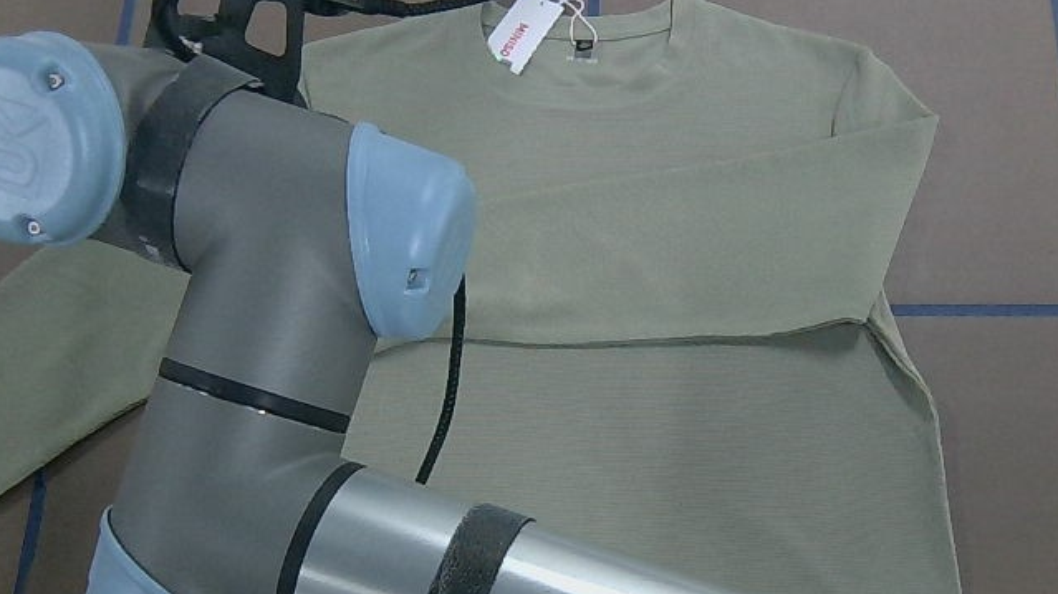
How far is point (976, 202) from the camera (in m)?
0.938
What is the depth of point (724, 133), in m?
0.957
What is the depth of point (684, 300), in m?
0.895
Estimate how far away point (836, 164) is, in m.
0.936
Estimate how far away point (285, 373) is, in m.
0.431
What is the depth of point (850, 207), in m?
0.922
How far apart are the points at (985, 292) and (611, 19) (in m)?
0.393
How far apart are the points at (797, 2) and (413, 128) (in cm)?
35.3
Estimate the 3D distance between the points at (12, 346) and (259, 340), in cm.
56.6
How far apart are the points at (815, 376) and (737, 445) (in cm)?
8.4
